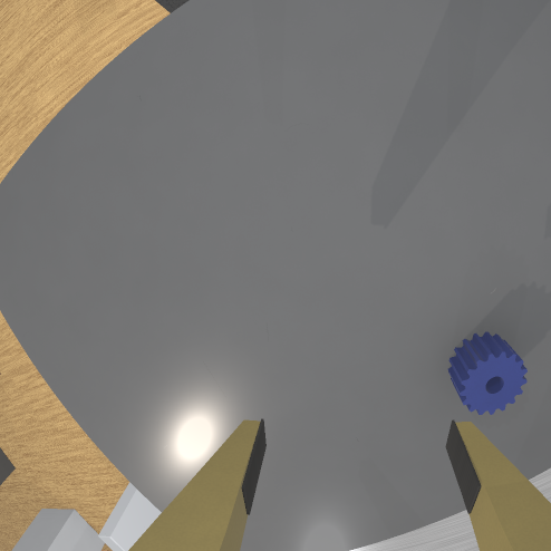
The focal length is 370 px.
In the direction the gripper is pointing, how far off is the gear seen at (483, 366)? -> 3.6 cm
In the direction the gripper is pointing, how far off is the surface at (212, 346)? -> 6.0 cm
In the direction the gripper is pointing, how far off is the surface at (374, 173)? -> 5.9 cm
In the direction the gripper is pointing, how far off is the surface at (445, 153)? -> 5.9 cm
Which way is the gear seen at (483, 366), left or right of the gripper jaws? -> Right
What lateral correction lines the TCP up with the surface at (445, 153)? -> Right by 4.0 cm
